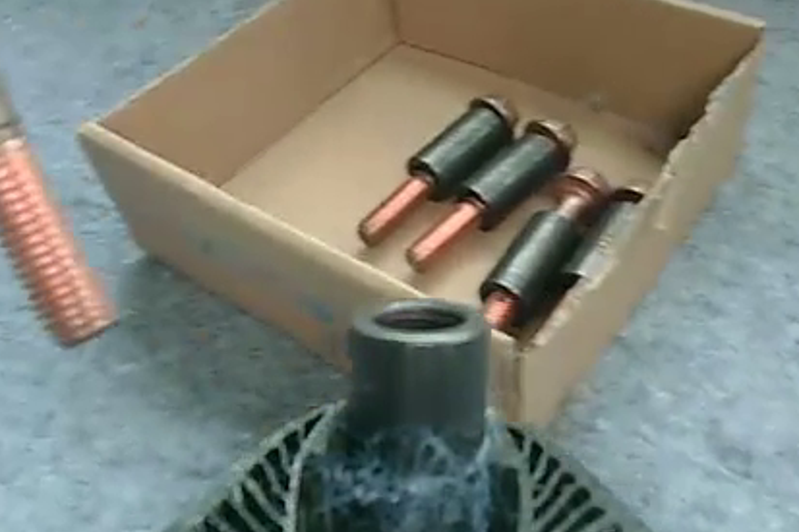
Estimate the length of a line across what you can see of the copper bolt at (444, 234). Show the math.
Actual size ≈ 3.1 cm
Opposite edges: (410, 265), (478, 204)
Size in pixels = √((478 - 410)² + (265 - 204)²) = 91 px
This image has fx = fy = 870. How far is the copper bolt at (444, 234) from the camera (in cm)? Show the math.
Depth = focal length · actual size / size in pixels = 870 · 3.1 / 91 = 29.6 cm
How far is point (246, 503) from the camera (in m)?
0.101
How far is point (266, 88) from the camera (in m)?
0.309
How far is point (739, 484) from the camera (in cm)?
22.2
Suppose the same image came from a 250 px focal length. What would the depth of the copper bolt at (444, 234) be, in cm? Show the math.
Depth = focal length · actual size / size in pixels = 250 · 3.1 / 91 = 8.5 cm
